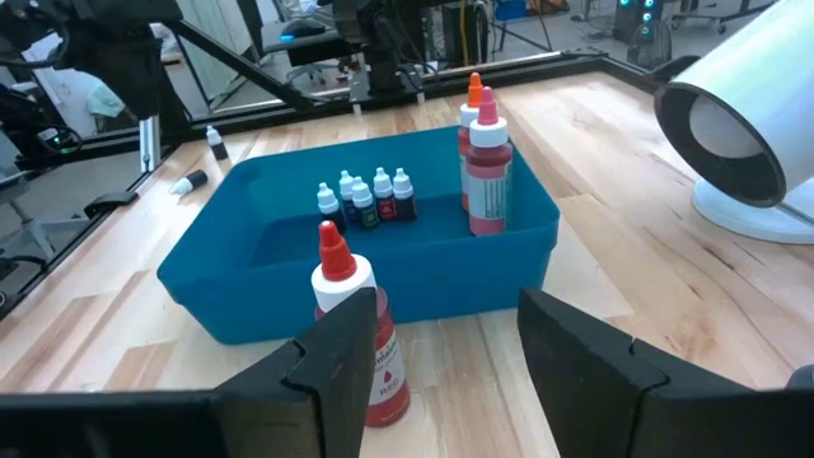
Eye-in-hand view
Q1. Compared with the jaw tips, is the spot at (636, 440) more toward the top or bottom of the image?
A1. bottom

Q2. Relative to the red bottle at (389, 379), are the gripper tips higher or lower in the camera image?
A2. higher

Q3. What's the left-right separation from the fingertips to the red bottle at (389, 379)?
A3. 0.7 inches left

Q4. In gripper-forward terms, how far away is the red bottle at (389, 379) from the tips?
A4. about 2.9 inches

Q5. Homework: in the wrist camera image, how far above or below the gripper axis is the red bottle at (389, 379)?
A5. 3.4 inches down

